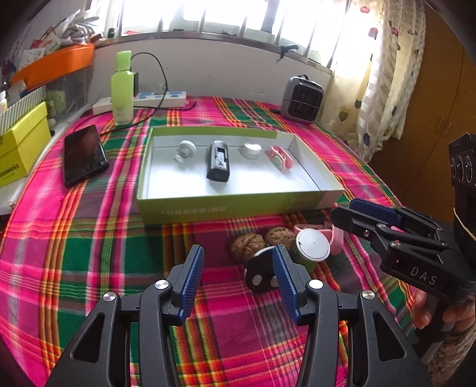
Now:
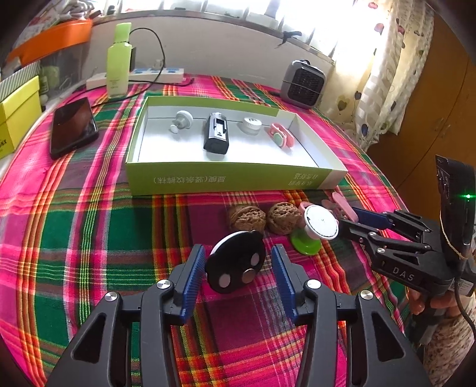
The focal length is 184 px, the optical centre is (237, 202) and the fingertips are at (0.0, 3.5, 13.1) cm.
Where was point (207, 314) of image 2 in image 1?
[211, 325]
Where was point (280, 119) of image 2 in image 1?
[280, 141]
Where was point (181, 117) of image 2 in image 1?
[185, 147]
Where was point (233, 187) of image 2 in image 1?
[234, 214]
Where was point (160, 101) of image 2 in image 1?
[164, 132]
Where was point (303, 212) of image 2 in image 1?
[295, 237]
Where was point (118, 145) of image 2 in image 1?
[128, 176]
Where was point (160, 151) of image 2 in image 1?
[167, 185]
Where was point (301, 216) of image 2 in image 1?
[295, 240]
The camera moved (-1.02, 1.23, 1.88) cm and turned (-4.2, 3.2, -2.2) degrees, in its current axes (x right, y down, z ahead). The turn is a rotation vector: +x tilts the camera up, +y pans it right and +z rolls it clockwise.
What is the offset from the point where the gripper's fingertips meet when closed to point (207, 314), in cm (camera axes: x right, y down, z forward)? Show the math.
In image 1: (211, 325)
Lens distortion: too large to triangulate
Depth by eye ≈ 10.2 cm
Right of the camera ≈ -2.0 cm
Down from the camera ≈ 7.2 cm
From the fingertips = (right, down, depth) - fingertips = (-2.0, 7.2, 10.2) - (0.0, 3.5, 13.1) = (-2.0, 3.7, -2.9) cm
Between the fingers? no
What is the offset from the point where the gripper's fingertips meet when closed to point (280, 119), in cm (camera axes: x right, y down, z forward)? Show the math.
In image 1: (280, 141)
Lens distortion: small
With the camera's turn undone = (280, 141) rotated by (4.2, -3.2, 2.2) degrees = (273, 128)
Shift in y = 128 - 119 = 9 px, too small to triangulate
Depth by eye ≈ 28.3 cm
Right of the camera ≈ 7.3 cm
Down from the camera ≈ -14.1 cm
From the fingertips = (right, down, depth) - fingertips = (7.3, -14.1, 28.3) - (0.0, 3.5, 13.1) = (7.3, -17.6, 15.2) cm
Between the fingers? no
